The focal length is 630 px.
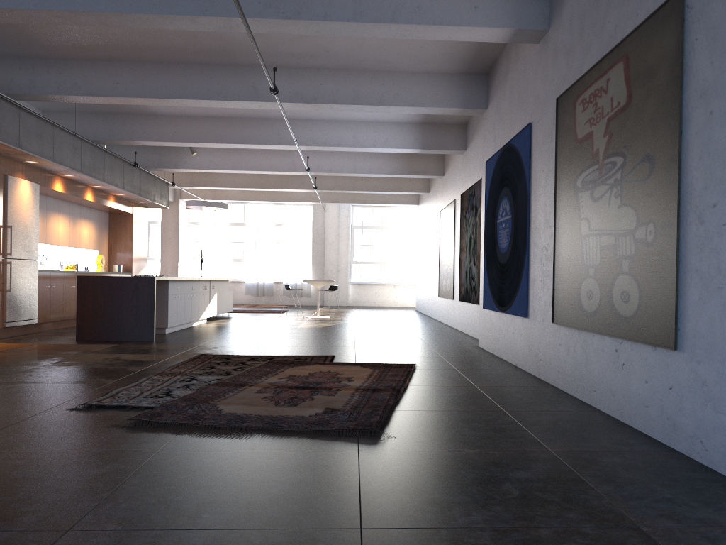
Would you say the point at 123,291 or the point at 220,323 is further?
the point at 220,323

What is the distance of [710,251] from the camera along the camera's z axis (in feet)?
11.0

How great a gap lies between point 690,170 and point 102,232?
13620mm

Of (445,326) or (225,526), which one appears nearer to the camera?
(225,526)

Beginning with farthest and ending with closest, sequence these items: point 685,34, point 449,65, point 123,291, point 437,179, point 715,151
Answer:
1. point 437,179
2. point 123,291
3. point 449,65
4. point 685,34
5. point 715,151

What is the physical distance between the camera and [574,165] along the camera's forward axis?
5399 mm

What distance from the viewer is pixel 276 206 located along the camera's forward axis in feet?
76.1

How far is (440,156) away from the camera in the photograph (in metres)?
14.9

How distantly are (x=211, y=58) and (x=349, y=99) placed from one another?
6.44ft

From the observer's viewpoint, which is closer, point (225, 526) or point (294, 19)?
point (225, 526)

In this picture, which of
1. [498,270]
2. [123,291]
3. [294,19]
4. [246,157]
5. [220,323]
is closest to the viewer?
[294,19]

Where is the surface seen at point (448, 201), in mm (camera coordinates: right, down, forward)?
(1324, -1919, 14177)

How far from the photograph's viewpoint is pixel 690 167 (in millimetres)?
3564

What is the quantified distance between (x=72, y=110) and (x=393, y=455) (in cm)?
1070

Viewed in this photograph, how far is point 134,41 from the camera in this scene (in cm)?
804

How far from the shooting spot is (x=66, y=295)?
1140 centimetres

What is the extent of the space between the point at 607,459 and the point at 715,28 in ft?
7.81

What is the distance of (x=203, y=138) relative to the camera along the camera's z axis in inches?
461

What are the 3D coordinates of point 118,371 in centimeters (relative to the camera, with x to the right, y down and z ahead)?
(-274, 86, 633)

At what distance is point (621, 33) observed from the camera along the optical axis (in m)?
4.52

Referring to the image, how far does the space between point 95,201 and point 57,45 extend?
4.90 m

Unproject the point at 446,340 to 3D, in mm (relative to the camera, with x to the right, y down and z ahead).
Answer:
(918, 887, 10178)

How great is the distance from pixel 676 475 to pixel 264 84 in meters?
7.61
